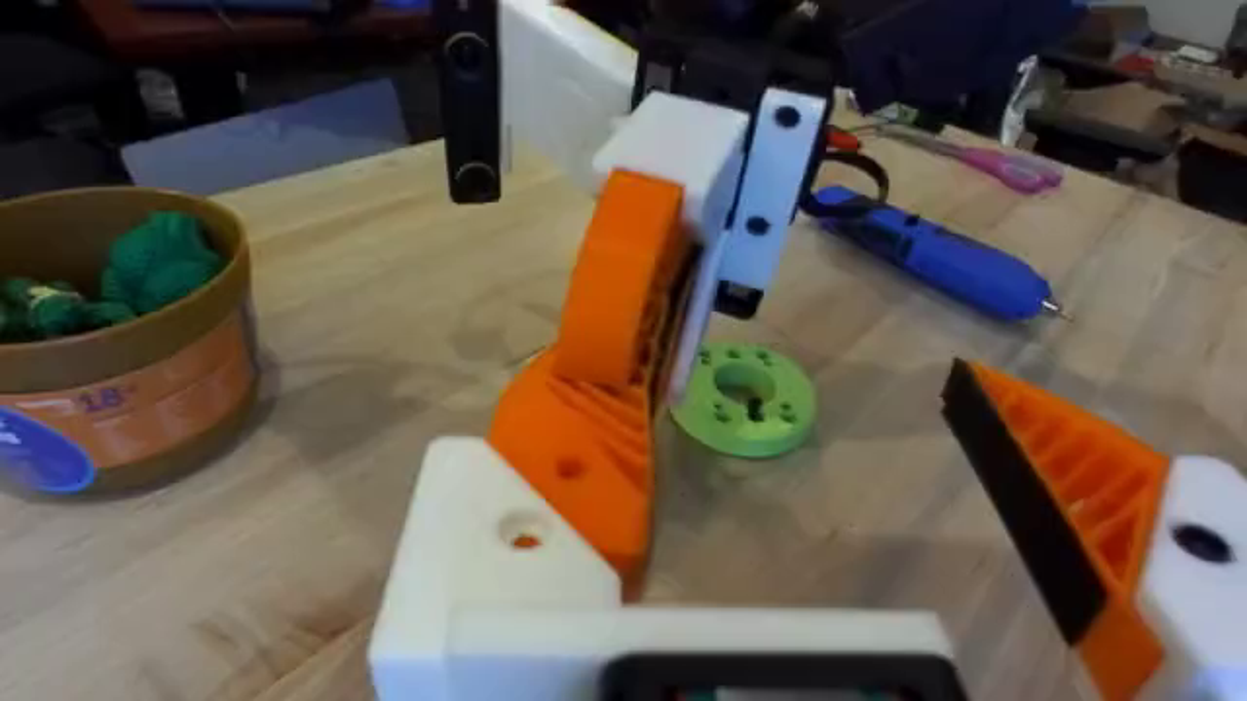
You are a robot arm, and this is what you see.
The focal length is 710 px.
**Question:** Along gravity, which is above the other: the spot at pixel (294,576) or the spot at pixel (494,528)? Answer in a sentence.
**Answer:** The spot at pixel (494,528) is higher.

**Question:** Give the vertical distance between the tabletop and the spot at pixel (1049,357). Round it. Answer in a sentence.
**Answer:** Its height is 0 centimeters.

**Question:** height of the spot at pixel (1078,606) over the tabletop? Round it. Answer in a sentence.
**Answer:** It's 21 centimeters up.

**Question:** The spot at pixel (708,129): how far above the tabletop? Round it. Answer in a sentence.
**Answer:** Its height is 21 centimeters.

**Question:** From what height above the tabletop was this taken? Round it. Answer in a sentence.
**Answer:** It's 28 centimeters up.

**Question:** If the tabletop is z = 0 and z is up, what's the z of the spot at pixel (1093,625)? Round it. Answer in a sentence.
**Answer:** It's 21 centimeters up.

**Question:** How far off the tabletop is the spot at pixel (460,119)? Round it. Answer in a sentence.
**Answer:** It's 16 centimeters up.

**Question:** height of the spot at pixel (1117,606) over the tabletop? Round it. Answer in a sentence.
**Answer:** Its height is 21 centimeters.

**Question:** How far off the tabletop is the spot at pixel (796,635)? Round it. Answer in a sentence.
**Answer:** It's 23 centimeters up.

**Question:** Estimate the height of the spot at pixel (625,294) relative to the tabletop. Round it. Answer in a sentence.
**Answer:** Its height is 20 centimeters.

